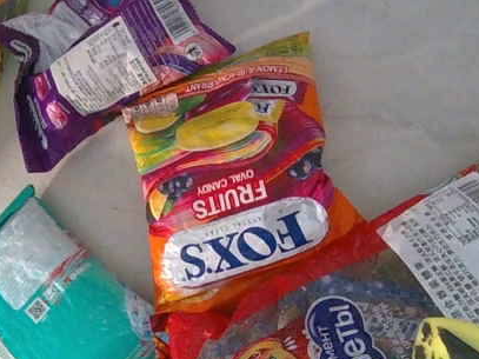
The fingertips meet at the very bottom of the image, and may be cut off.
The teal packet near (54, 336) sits 21.2 cm from the gripper's fingertips.
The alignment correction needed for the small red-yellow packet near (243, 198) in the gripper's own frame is 3.4 cm to the right and 5.5 cm down.
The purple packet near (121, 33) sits 23.5 cm from the gripper's fingertips.
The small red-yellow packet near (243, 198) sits 16.9 cm from the gripper's fingertips.
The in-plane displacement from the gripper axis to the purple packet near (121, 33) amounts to 3.8 cm to the left and 2.1 cm up.
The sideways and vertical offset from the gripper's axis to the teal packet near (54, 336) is 7.7 cm to the left and 14.1 cm down.
